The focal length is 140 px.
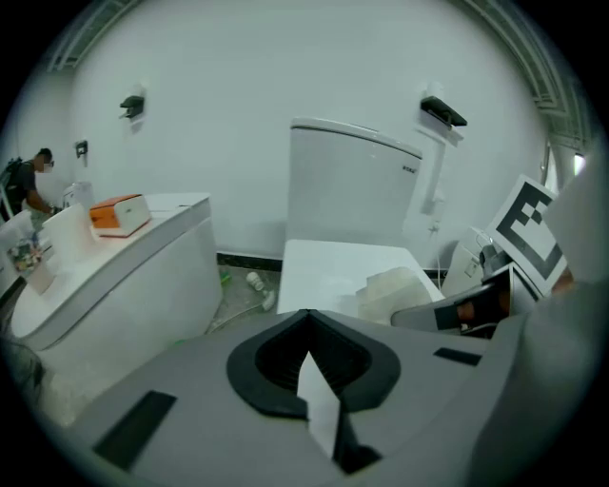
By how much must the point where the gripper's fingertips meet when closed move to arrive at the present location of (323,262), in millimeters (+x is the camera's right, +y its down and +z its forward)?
(30, -11, 187)

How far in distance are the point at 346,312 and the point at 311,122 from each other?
0.374m

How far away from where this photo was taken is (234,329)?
0.073 m

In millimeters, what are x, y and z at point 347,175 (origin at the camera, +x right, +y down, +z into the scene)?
(101, -158, 315)

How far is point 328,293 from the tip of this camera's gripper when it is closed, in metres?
0.134

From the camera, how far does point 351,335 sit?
6.7 centimetres

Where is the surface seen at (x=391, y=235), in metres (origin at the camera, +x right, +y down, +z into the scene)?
(0.263, -0.020, 0.398)

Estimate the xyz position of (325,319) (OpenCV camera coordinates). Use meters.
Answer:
(0.014, 0.052, 0.088)

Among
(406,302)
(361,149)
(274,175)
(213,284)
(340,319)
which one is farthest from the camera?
(274,175)

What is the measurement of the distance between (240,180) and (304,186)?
1.562ft

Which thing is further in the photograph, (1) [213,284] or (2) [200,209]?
(1) [213,284]

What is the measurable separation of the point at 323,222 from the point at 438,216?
0.866 m

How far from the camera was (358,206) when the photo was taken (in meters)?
0.353

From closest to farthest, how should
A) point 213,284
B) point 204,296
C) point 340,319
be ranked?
point 340,319 → point 204,296 → point 213,284

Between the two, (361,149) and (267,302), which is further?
(267,302)

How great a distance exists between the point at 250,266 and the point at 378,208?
0.776 meters

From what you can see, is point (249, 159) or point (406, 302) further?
point (249, 159)

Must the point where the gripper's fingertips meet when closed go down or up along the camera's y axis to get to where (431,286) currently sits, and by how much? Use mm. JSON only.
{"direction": "down", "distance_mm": 52}

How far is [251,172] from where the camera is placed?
24.56 inches

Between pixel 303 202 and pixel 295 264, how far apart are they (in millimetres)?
160

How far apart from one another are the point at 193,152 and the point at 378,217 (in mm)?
890

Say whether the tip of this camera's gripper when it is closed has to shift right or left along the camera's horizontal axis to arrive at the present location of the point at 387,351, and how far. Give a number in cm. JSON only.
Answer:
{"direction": "right", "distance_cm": 2.9}

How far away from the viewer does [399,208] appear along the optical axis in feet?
1.178

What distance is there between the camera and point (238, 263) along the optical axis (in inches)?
33.59

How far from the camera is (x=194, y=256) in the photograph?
0.400 m

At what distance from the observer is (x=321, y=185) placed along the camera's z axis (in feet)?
1.077

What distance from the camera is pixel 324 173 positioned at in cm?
31.4
